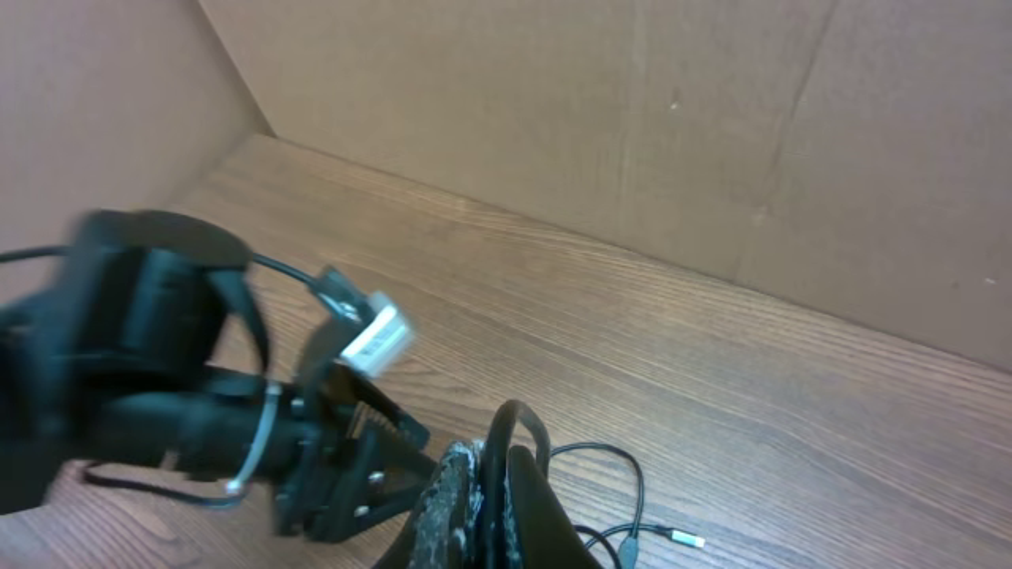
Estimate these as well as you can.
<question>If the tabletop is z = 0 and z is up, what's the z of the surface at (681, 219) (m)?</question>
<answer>~0.080 m</answer>
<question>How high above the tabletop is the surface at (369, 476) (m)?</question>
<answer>~0.263 m</answer>
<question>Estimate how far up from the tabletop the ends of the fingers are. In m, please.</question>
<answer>~0.437 m</answer>
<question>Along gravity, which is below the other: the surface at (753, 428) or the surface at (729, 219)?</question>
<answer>the surface at (753, 428)</answer>
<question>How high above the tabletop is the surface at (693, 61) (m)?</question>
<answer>~0.268 m</answer>
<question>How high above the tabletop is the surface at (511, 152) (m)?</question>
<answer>~0.112 m</answer>
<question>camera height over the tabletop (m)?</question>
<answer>~0.532 m</answer>
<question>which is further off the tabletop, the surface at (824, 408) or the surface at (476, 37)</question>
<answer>the surface at (476, 37)</answer>
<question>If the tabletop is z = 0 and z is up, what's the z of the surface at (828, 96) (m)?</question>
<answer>~0.256 m</answer>
